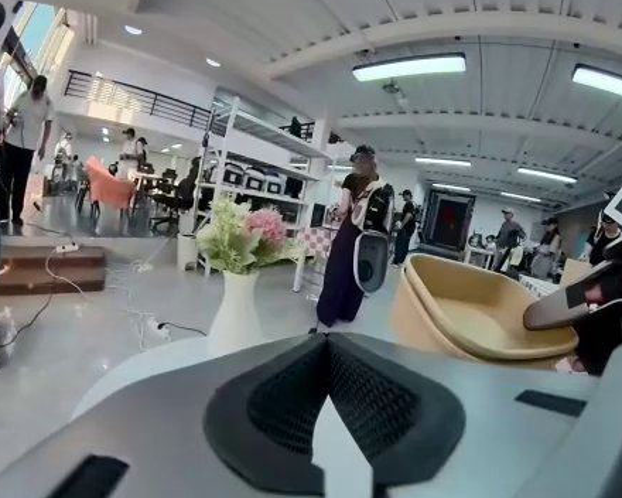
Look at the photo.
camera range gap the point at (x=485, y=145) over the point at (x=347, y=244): 1.39 metres.
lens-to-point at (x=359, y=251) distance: 1.56 metres.
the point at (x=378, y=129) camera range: 3.79 metres.
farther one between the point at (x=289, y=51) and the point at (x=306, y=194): The point at (x=306, y=194).
